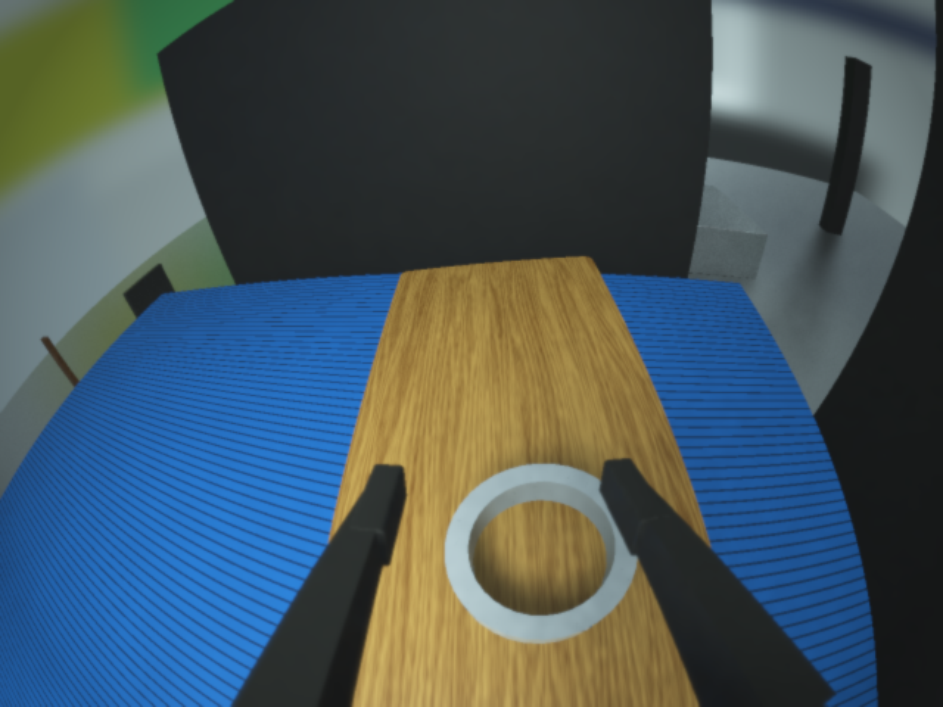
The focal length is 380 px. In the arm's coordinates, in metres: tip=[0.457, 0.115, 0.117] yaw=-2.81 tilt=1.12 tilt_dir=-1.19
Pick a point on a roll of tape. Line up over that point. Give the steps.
Roll of tape: at (514, 494)
Spot straight below the gripper: (513, 574)
Offset right in the picture ~ 0.005 m
Offset up in the picture ~ 0.044 m
Picture right, in the arm's axes = (cos(yaw), sin(yaw)) = (cos(-2.81), sin(-2.81)) = (-0.946, -0.326)
Picture up, in the arm's axes = (-sin(yaw), cos(yaw)) = (0.326, -0.946)
Move = offset right * picture right + offset up * picture up = 0.005 * (-0.946, -0.326) + 0.044 * (0.326, -0.946) = (0.010, -0.043) m
Goal = tip + move = (0.457, 0.115) + (0.010, -0.043) = (0.467, 0.072) m
Distance to move = sqrt(0.010**2 + (-0.043)**2) = 0.044 m
Lined up before moving (within 0.02 m)? 0.044 >= 0.02, so no
